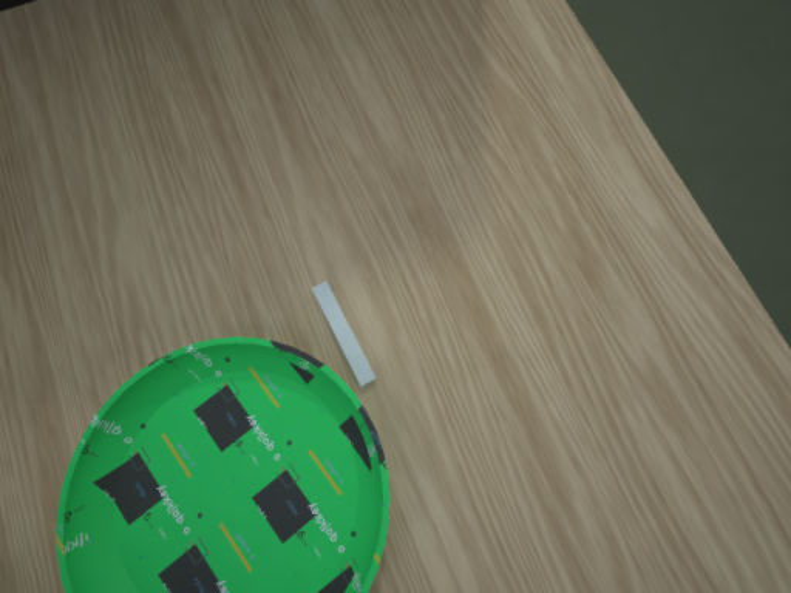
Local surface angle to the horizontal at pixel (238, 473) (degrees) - 0 deg
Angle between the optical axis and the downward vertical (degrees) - 14 deg
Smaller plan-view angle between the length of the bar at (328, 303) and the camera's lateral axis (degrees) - 62 deg
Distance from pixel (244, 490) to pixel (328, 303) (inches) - 5 inches
